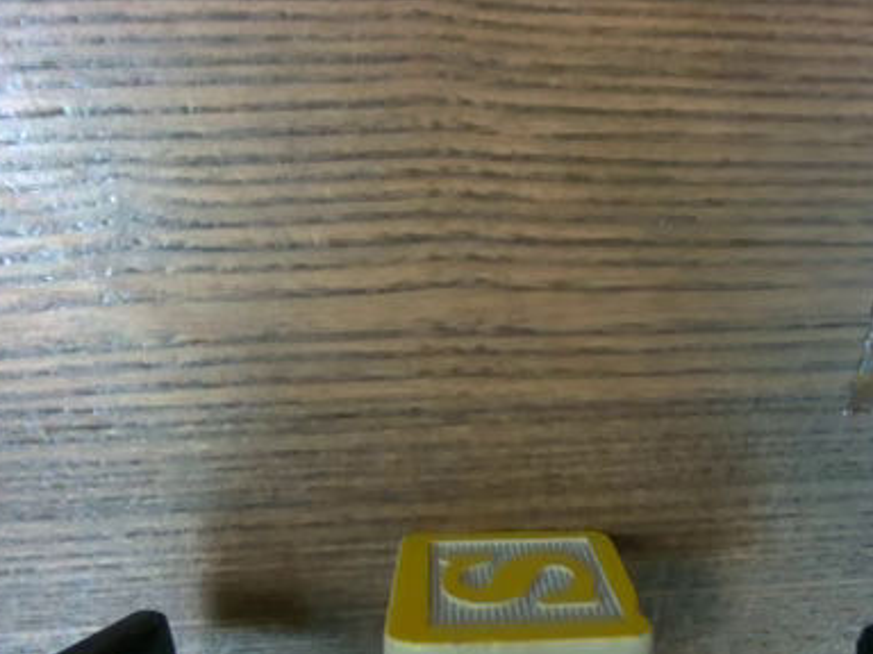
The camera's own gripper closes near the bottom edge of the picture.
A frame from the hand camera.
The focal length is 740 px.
Prompt: Vertically, in the tool's frame, how far is it from the tool tip's line to the yellow-marked cube at x=517, y=636?
Response: up: 1.3cm

